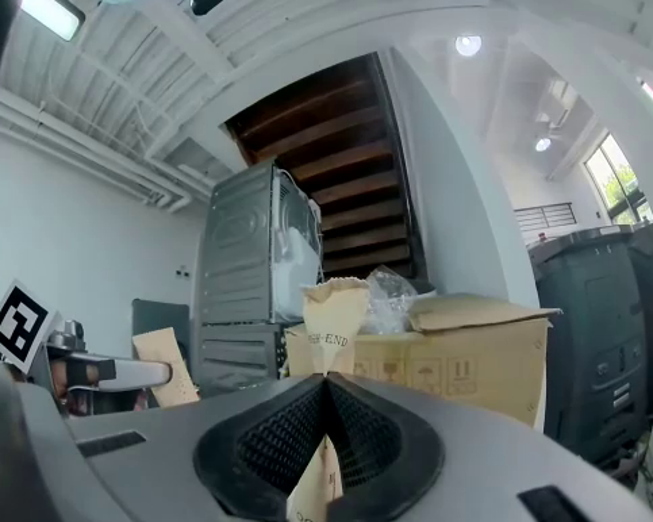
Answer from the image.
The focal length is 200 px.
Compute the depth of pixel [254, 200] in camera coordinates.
around 0.96 m
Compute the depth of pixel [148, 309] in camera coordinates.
around 1.57 m
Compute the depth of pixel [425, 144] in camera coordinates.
around 1.08 m
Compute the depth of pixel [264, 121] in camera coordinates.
around 1.44 m
